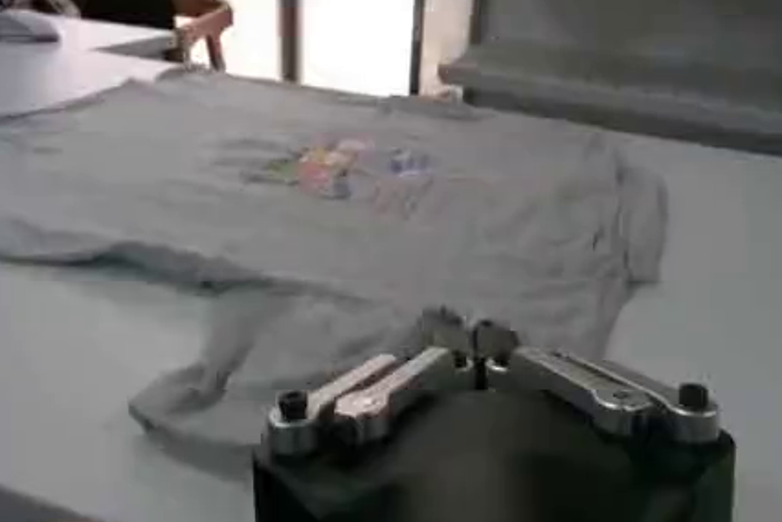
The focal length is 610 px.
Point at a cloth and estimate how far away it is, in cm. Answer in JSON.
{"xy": [338, 212], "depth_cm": 43.8}
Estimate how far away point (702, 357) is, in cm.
31.5
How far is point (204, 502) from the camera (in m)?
0.213
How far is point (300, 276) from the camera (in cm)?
34.3
